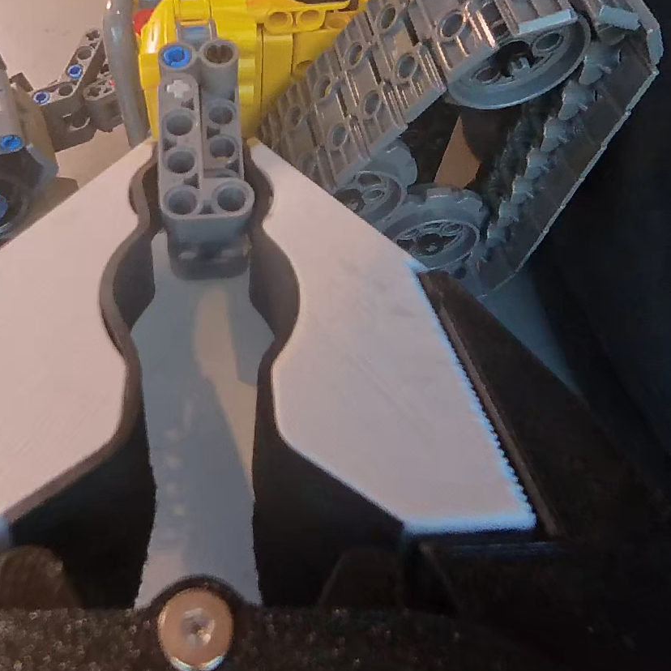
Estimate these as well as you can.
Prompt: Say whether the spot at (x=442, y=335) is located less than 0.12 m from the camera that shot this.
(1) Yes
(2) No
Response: (1)

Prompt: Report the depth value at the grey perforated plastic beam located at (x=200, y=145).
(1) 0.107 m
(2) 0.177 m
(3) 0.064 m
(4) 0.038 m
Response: (1)

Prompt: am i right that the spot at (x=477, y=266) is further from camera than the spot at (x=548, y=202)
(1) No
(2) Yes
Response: (2)

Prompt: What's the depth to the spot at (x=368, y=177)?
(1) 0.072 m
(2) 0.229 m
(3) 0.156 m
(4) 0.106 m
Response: (3)

